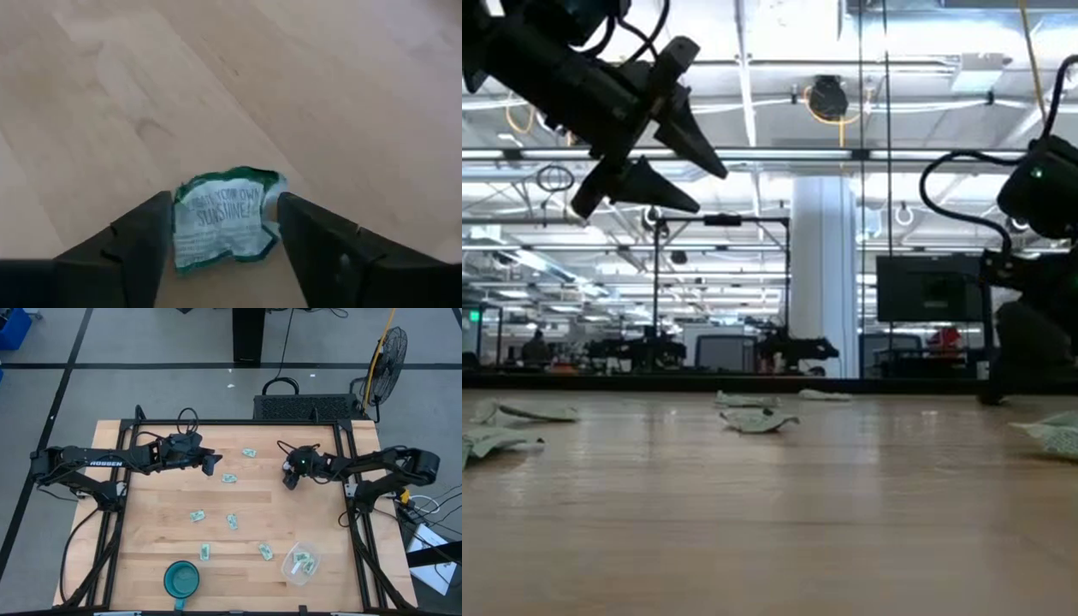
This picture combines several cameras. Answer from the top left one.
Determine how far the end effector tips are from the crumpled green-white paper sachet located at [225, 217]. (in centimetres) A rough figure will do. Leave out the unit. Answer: 2
